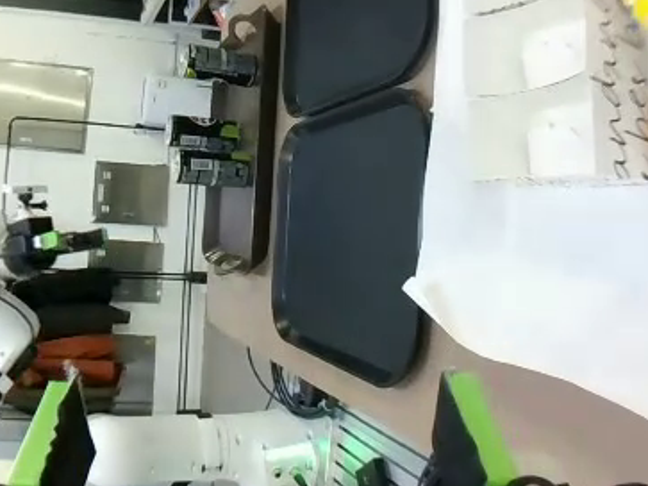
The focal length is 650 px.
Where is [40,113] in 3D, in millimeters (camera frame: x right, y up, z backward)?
(-1396, 641, -2966)

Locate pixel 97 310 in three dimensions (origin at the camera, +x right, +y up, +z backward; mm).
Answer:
(-1074, -328, -2968)

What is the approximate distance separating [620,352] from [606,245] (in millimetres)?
57

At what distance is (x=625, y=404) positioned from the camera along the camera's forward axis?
315mm

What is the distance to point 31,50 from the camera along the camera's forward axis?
292.1cm

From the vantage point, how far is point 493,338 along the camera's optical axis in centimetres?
40.9

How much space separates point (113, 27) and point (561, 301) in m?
3.156

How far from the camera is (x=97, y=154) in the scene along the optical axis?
309.2 centimetres

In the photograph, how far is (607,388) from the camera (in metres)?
0.328

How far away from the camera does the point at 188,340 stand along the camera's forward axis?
3237 millimetres

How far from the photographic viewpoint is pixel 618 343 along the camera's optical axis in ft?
1.058

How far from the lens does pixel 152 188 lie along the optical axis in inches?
122.41

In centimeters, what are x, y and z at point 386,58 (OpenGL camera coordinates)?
(5.8, 16.1, -55.7)

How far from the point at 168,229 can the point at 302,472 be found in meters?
2.472

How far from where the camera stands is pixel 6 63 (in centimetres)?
288.2
